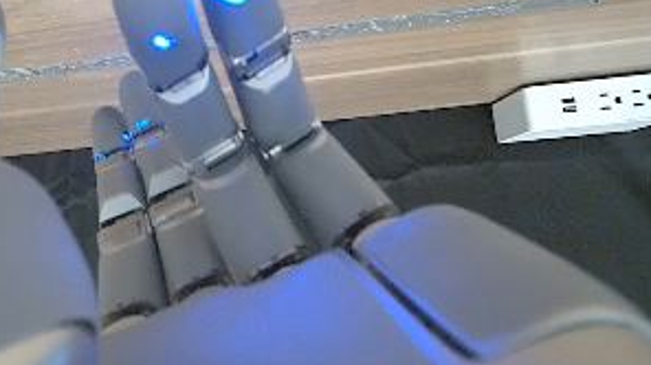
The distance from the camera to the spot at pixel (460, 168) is 63.3 centimeters.
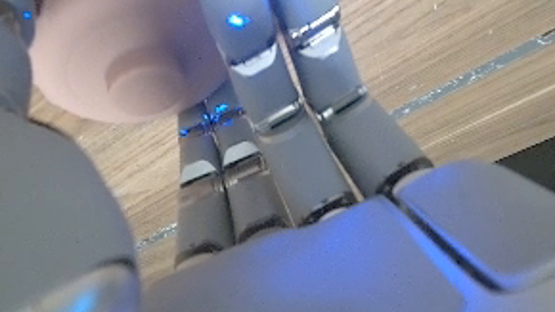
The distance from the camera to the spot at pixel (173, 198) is 30.9 centimeters.
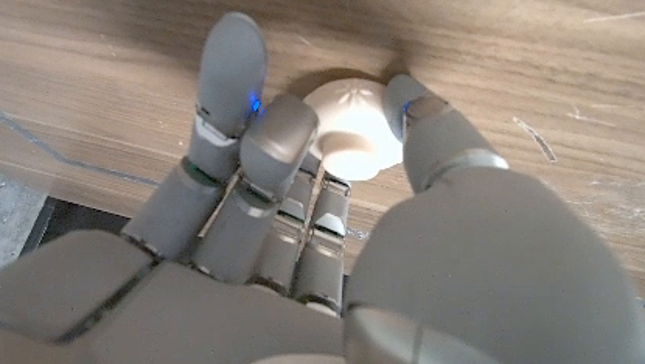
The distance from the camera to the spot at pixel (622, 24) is 10.5 centimeters.
